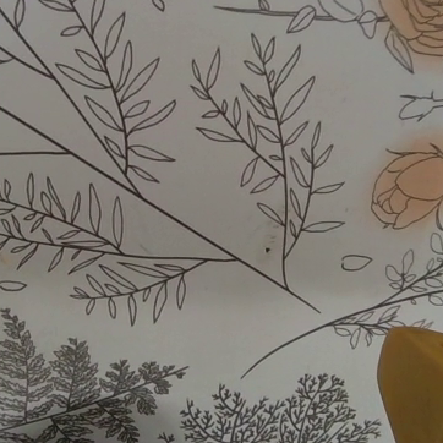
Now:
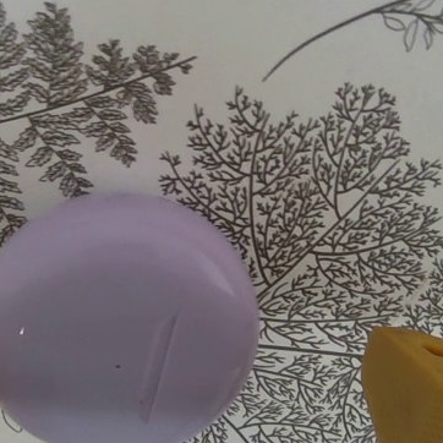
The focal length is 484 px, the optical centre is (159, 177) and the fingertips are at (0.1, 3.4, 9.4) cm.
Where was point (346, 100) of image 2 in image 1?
[306, 386]
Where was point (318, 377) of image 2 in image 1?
out of view
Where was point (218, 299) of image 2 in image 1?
out of view
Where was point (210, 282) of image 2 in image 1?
out of view
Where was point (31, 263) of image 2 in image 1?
out of view
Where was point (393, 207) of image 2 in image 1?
out of view
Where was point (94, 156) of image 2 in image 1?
[104, 440]
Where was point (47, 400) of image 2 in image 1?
out of view
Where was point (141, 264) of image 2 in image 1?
out of view
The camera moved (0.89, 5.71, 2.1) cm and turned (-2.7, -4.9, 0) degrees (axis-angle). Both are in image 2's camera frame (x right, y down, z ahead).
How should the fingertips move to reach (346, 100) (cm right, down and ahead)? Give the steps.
Same point in image 1: (306, 386)
Lens distortion: small
Without the rotation = (306, 386) rotated by (2.7, 4.9, 0) degrees = (349, 365)
Disparity in y = 365 − 100 = 265 px
Pixels from centre = 365 − 177 = 188 px
Depth = (focal length × move down − pixels from centre × move ahead) ÷ disparity = (484 × 5.71 − 188 × 2.1) ÷ 265 = (2763.64 − 394.8) ÷ 265 = 2368.84 ÷ 265 = 8.9 cm
Right of the camera = (x − centre x) × depth ÷ focal length = (346 − 159) × 8.9 ÷ 484 = 3.4 cm
Down from the camera = (y − centre y) × depth ÷ focal length = (100 − 177) × 8.9 ÷ 484 = -1.4 cm
Offset = (right, down, depth) − fingertips = (3.4, -1.4, 8.9) − (0.1, 3.4, 9.4) = (3.3, -4.8, -0.5) cm
Is that point where the fingertips would close? no
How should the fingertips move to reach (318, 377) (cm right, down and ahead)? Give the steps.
Same point in image 1: out of view, so can't triangulate
Depth by eye ≈ 10.7 cm
Right of the camera = (x − centre x) × depth ÷ focal length = (318 − 159) × 10.7 ÷ 484 = 3.5 cm
Down from the camera = (y − centre y) × depth ÷ focal length = (377 − 177) × 10.7 ÷ 484 = 4.4 cm
Offset = (right, down, depth) − fingertips = (3.5, 4.4, 10.7) − (0.1, 3.4, 9.4) = (3.4, 1.0, 1.3) cm
Is that point where the fingertips would close? maybe
